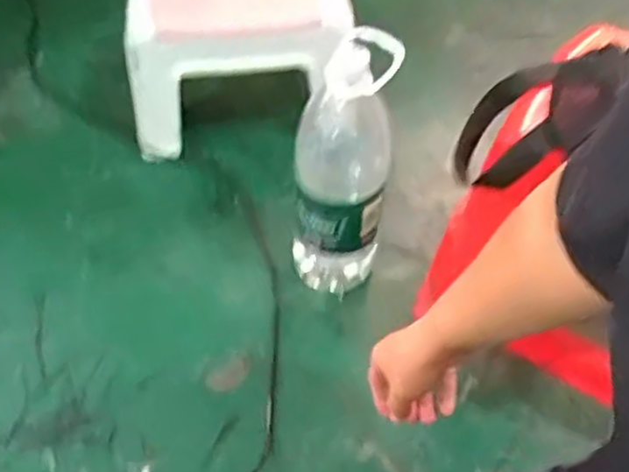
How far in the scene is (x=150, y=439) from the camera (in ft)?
2.43

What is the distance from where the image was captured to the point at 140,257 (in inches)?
34.70

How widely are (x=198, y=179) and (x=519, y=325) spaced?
0.56 m

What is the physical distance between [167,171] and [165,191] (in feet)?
0.13

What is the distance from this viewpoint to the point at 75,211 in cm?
89.7

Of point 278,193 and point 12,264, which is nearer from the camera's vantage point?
point 12,264

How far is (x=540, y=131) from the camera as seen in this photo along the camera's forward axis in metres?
0.54

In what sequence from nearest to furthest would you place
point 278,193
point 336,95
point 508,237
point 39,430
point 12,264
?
point 508,237 < point 336,95 < point 39,430 < point 12,264 < point 278,193

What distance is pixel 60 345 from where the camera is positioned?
0.80 m

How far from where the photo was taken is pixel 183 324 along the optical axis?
34.79 inches

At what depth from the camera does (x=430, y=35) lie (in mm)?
1161

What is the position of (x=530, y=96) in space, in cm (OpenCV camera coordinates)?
(20.1, -13.0, 63.2)

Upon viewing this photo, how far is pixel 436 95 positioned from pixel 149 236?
528 mm

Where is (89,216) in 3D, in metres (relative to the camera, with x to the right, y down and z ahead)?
(-0.294, -0.026, 0.891)

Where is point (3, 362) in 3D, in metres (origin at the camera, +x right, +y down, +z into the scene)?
(-0.357, 0.145, 0.787)

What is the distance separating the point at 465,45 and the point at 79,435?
0.86 metres

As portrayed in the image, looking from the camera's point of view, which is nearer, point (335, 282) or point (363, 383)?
point (363, 383)

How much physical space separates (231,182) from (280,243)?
108 mm

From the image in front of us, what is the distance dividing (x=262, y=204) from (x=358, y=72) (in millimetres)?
343

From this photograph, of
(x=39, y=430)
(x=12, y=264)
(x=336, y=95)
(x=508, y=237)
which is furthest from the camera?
(x=12, y=264)

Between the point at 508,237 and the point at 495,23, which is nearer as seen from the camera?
the point at 508,237

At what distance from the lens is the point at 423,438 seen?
73.9 cm

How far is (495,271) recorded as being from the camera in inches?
19.03
